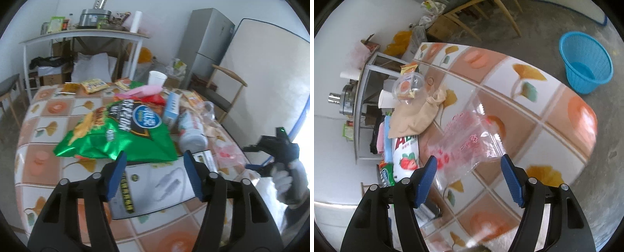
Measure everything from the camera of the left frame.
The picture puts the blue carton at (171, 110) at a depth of 26.6 cm.
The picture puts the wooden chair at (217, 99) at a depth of 98.4 cm.
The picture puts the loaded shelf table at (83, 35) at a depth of 55.5 cm.
